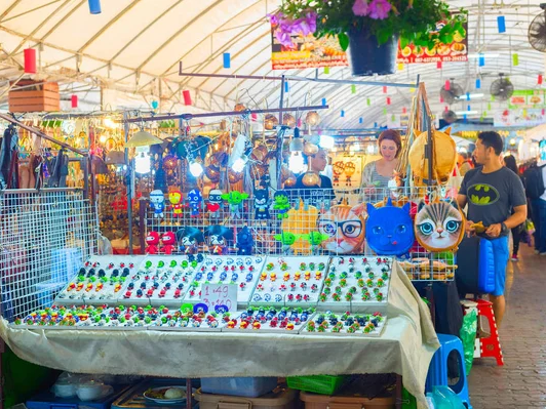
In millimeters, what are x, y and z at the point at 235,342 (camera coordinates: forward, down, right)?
(3365, 630, -170)

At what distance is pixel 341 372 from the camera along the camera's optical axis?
3.26m

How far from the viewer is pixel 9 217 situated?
3969 mm

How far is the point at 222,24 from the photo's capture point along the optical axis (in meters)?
13.5

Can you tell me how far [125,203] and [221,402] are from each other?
4244mm

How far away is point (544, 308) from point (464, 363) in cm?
348

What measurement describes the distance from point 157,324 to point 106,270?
2.79 feet

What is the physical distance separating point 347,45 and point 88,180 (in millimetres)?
2161

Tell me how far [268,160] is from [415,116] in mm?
1250

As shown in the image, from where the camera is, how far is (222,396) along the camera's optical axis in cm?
359

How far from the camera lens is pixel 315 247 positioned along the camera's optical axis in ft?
14.2

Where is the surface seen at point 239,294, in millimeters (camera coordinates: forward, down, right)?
(3906, 477, -176)

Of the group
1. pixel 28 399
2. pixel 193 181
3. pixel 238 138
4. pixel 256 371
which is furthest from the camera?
pixel 193 181

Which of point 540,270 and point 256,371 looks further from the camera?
point 540,270

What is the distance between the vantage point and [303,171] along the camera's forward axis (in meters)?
5.68

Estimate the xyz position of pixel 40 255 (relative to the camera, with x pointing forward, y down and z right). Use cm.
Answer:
(422, 29, -132)

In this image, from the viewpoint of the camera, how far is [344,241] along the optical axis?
4164 mm

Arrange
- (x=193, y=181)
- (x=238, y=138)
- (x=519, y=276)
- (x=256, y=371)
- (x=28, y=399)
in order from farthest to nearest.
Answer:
1. (x=519, y=276)
2. (x=193, y=181)
3. (x=238, y=138)
4. (x=28, y=399)
5. (x=256, y=371)

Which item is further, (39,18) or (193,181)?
(39,18)

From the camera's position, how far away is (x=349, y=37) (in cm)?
344

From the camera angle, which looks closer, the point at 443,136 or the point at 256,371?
the point at 256,371

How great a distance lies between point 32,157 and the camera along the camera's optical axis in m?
4.23

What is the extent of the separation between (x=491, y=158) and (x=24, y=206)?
10.5 feet
